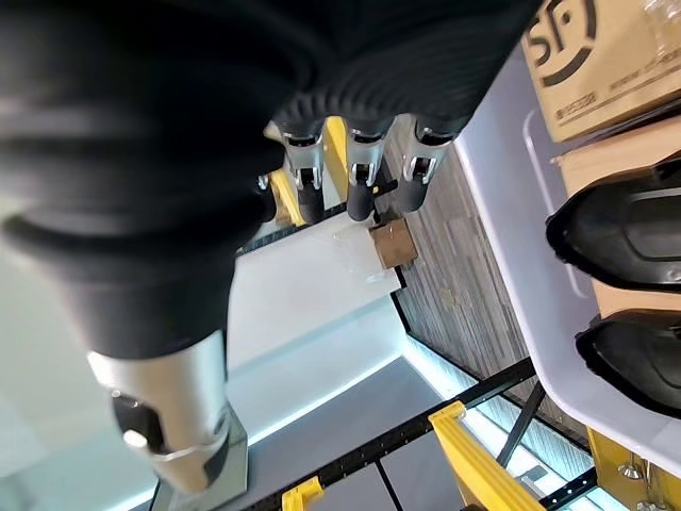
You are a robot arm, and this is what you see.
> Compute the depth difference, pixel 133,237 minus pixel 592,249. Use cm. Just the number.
-32.9
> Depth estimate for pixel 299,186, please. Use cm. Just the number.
16.6
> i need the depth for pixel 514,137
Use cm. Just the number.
40.5
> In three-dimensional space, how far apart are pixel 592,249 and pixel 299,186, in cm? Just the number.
38.1
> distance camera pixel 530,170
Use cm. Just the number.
41.4
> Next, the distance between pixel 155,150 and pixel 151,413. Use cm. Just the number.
5.3
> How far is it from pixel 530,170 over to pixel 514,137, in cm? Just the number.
4.5
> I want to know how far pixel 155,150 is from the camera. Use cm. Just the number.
4.7
